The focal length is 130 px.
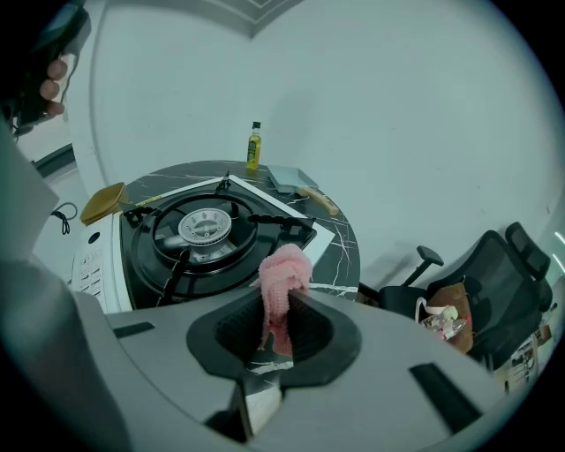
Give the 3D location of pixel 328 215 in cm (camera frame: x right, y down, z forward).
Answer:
(15.0, -2.1, 40.1)

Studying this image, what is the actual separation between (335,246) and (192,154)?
0.973 m

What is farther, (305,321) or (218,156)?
(218,156)

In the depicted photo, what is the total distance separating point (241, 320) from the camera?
0.068 metres

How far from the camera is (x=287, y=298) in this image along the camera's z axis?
93mm

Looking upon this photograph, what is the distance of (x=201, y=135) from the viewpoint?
710 millimetres

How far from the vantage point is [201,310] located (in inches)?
2.33

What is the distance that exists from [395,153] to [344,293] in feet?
2.286

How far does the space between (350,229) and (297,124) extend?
668 mm

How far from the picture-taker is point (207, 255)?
14.0 cm

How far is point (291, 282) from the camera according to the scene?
0.096 m

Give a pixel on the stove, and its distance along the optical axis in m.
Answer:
(266, 222), 0.169 m

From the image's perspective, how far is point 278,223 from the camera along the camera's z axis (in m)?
0.170

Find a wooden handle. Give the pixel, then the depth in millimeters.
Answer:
[320, 200], 338 millimeters

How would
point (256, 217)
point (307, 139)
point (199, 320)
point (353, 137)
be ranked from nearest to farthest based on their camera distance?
point (199, 320) → point (256, 217) → point (353, 137) → point (307, 139)

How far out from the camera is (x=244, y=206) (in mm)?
202

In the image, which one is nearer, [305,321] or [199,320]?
[199,320]

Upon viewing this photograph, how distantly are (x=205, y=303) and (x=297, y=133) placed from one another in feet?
2.826

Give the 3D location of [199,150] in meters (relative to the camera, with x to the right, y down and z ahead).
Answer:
(-0.544, -0.486, 0.756)

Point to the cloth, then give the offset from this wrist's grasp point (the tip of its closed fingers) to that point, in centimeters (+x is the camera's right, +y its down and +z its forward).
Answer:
[284, 269], offset (1.0, -1.9, -1.2)
